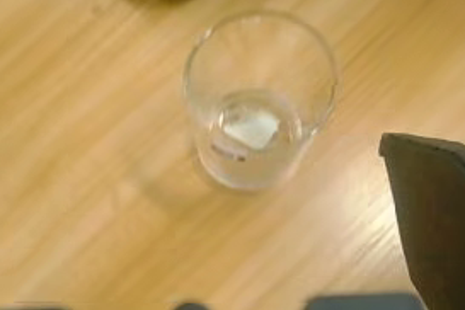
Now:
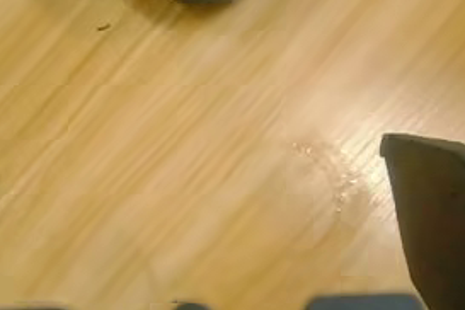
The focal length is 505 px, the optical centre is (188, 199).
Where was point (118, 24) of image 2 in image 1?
[108, 7]
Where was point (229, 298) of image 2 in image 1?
[176, 219]
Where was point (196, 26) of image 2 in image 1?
[169, 10]
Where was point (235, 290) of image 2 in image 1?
[182, 212]
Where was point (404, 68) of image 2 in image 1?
[329, 51]
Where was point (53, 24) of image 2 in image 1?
[59, 3]
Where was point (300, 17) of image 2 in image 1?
[250, 9]
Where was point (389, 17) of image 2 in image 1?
[320, 12]
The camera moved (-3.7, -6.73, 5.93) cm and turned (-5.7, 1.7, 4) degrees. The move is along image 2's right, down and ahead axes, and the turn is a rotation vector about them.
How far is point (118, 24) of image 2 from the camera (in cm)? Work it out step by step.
In image 1: (108, 7)
Lens distortion: small
Without the rotation = (108, 7) rotated by (5.7, -1.7, -4) degrees = (73, -47)
Disparity in y = -47 − 24 = -71 px
Pixels from centre = -47 − 199 = -246 px
Depth = (focal length × move down − pixels from centre × move ahead) / disparity = (505 × (-6.73) − (-246) × 5.93) / (-71) = (-3398.65 − (-1458.78)) / (-71) = -1939.87 / (-71) = 27.3 cm
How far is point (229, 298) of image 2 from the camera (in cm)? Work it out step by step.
In image 1: (176, 219)
Lens distortion: small
Without the rotation = (176, 219) rotated by (5.7, -1.7, -4) degrees = (161, 170)
Disparity in y = 170 − 298 = -128 px
Pixels from centre = 170 − 199 = -29 px
Depth = (focal length × move down − pixels from centre × move ahead) / disparity = (505 × (-6.73) − (-29) × 5.93) / (-128) = (-3398.65 − (-171.97)) / (-128) = -3226.68 / (-128) = 25.2 cm
